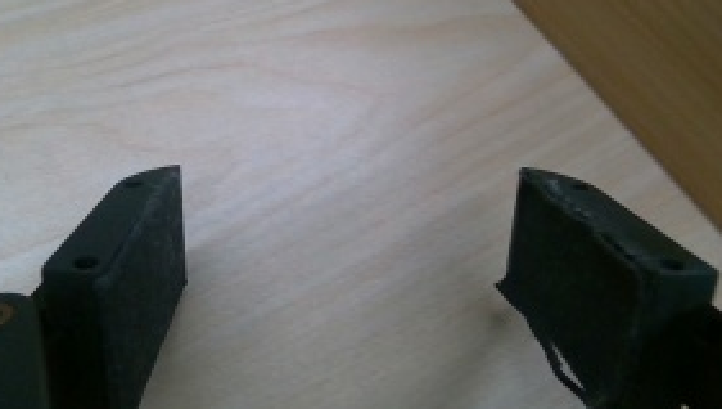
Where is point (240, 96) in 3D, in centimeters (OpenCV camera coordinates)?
(-2.8, -2.5, 12.5)

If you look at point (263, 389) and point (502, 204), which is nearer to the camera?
point (263, 389)

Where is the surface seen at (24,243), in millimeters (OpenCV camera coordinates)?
(-65, 8, 101)

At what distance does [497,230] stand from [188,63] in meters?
0.079

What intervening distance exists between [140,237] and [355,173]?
5.8cm

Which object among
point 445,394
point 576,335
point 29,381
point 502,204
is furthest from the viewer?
point 502,204

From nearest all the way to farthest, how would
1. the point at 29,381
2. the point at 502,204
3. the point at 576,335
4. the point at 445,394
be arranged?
the point at 29,381
the point at 576,335
the point at 445,394
the point at 502,204

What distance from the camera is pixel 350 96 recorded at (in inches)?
5.14

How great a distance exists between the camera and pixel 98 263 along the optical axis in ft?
0.207

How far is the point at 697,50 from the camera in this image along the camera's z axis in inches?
4.63

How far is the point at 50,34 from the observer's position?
0.124 metres

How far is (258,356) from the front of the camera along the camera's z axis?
100 mm

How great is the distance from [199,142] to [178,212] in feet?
0.096

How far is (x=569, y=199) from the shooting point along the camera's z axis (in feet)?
0.280

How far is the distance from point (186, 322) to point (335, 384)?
0.029m

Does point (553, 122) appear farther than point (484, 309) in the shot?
Yes

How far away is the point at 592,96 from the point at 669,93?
19 millimetres

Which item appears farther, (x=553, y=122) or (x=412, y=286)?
(x=553, y=122)

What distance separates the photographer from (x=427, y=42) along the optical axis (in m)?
0.143

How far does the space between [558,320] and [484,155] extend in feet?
0.171

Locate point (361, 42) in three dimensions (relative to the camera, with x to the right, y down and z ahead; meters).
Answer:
(0.000, -0.041, 0.139)

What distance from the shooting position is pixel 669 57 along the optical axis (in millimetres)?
123

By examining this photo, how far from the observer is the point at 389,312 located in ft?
0.356
